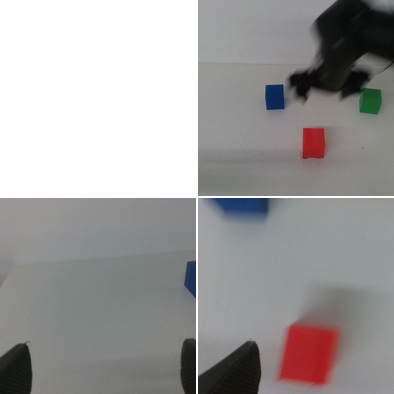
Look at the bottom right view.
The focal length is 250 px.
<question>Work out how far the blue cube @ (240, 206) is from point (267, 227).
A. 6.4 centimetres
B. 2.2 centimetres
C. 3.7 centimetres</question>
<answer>C</answer>
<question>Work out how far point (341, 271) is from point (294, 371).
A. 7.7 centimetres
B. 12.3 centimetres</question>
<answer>B</answer>
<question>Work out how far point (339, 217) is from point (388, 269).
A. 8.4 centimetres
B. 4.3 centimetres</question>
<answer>A</answer>
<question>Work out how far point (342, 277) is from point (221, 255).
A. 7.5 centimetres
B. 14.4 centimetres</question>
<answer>B</answer>
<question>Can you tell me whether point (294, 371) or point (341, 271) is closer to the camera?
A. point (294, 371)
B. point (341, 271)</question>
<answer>A</answer>
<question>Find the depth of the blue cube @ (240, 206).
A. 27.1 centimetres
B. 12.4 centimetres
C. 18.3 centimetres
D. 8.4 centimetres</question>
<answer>A</answer>
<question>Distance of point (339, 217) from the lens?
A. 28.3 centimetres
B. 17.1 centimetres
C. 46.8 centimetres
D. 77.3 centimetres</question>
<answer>A</answer>
